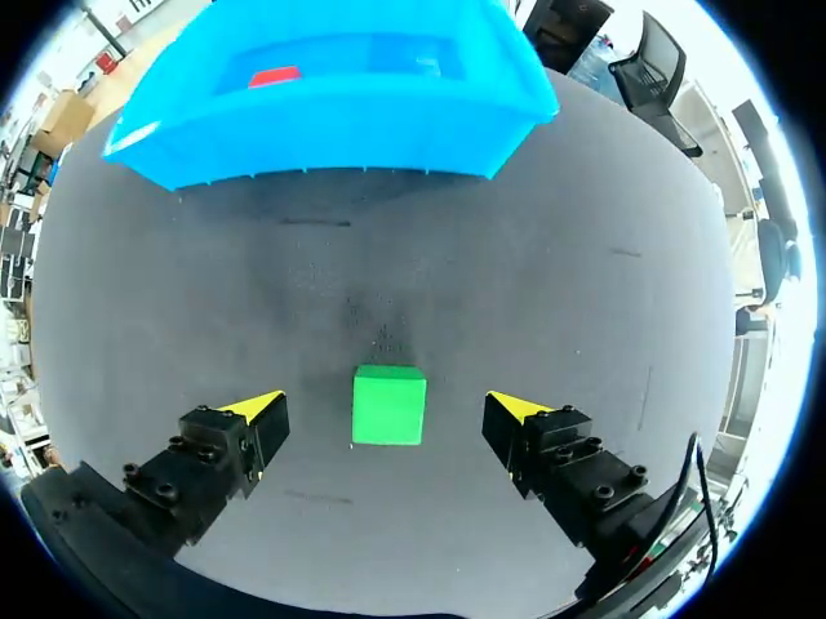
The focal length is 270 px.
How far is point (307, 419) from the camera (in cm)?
12.7
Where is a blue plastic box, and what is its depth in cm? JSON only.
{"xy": [322, 128], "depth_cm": 9.8}
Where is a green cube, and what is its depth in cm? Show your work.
Position in the image: (387, 404)
Opposite edges: (352, 405), (425, 405)
Apparent span = 425 − 352 = 73 px
Real span ≈ 2.9 cm
Distance from the camera = focal length × real span ÷ apparent span = 270 × 2.9 ÷ 73 = 10.7 cm
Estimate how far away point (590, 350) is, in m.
0.14
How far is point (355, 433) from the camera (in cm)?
10.0
